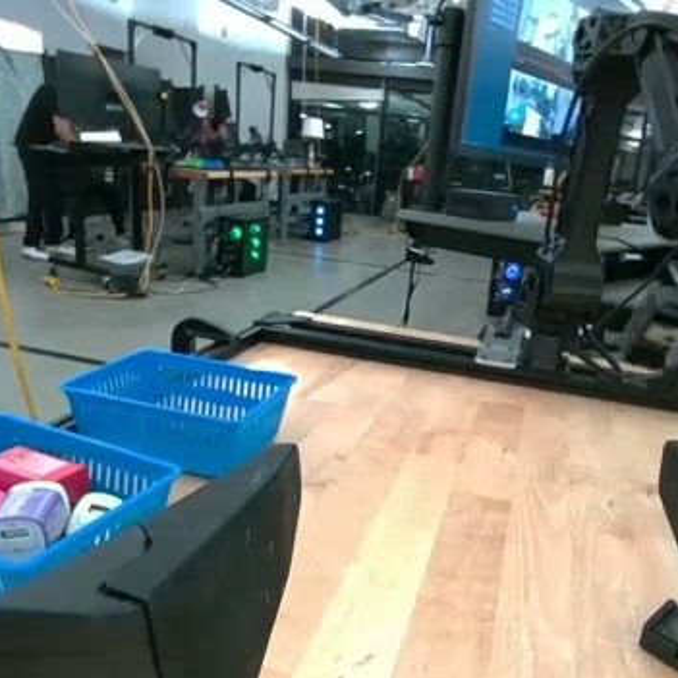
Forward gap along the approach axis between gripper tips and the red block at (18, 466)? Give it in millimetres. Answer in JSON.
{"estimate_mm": 225}
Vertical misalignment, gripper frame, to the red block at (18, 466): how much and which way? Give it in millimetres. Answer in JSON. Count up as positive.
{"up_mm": -132}
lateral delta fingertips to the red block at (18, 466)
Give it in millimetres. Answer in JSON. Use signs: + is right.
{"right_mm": -249}
